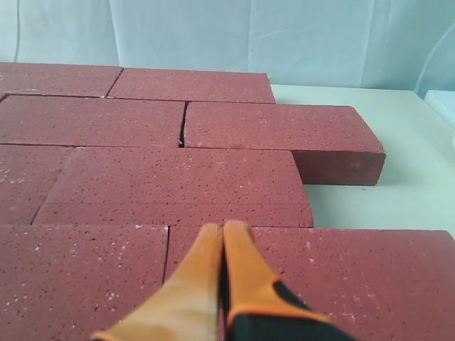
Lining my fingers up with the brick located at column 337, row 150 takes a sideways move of 130 mm to the right.
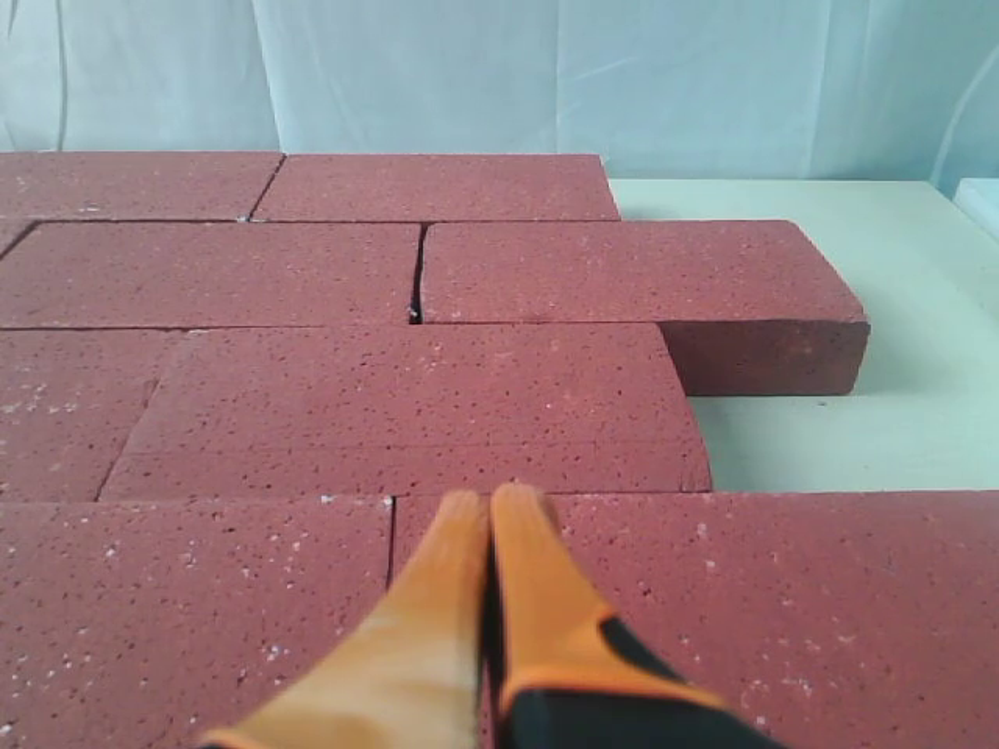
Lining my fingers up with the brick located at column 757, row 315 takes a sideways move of 138 mm to the right.
